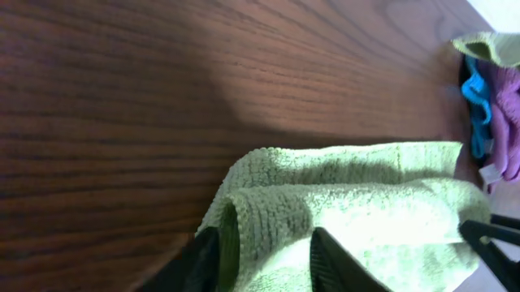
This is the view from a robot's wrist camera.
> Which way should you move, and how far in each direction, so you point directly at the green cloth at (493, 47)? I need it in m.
right: 0.292; up: 0.040
